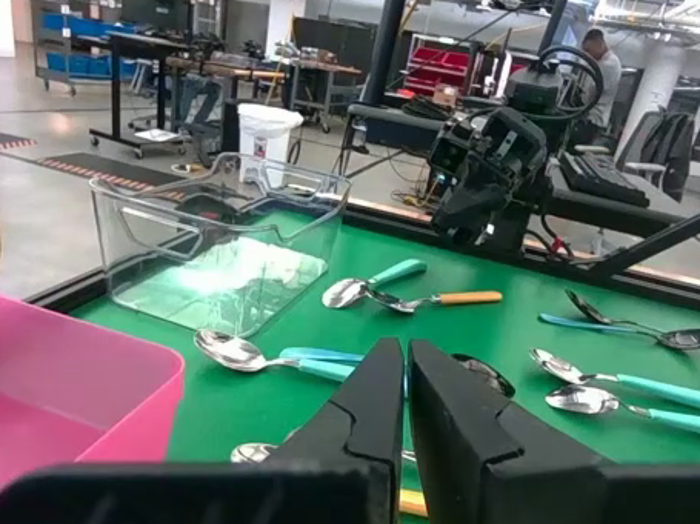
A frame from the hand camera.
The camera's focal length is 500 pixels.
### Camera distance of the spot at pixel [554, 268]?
Roughly 71.4 cm.

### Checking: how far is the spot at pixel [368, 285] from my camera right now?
Depth: 55.2 cm.

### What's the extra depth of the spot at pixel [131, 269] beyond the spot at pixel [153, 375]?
My estimate is 14.7 cm.

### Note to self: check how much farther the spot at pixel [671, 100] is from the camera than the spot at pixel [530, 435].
451.4 cm, approximately.

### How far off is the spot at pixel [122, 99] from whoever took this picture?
It's 471.7 cm away.

